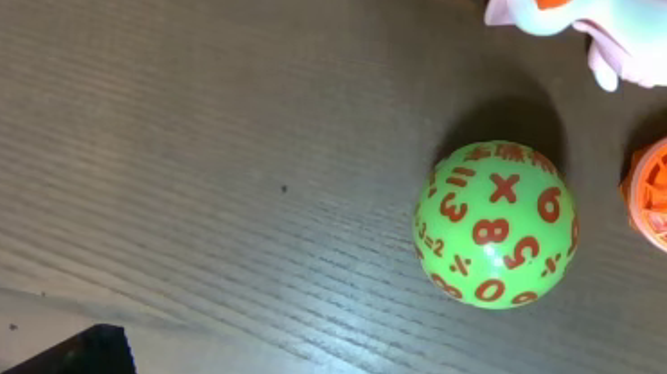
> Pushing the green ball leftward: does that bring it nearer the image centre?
Yes
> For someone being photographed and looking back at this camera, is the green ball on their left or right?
Left
